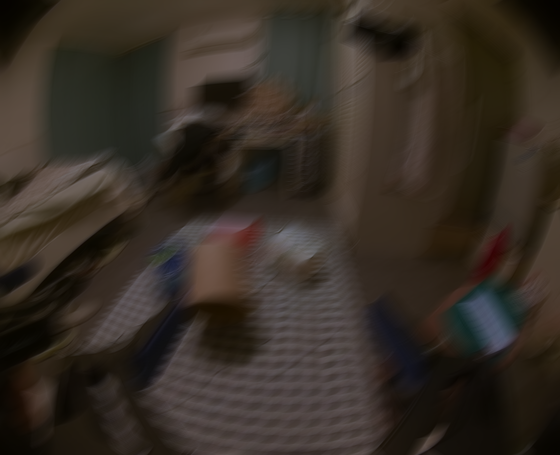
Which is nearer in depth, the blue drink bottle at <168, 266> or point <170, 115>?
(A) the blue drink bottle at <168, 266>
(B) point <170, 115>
(A) the blue drink bottle at <168, 266>
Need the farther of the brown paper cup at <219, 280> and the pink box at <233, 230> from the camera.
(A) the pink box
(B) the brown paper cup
(A) the pink box
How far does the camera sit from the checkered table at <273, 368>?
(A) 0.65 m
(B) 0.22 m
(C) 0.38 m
(B) 0.22 m
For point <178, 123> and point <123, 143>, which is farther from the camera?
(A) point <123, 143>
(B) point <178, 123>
(A) point <123, 143>
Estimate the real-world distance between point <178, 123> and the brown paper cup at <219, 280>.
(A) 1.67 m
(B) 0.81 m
(A) 1.67 m
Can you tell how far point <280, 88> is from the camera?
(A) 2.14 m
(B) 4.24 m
(A) 2.14 m
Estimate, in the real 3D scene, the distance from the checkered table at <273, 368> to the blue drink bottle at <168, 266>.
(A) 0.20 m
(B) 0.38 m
(A) 0.20 m
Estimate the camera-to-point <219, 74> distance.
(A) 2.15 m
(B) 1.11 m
(A) 2.15 m
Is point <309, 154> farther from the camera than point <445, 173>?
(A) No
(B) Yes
(B) Yes
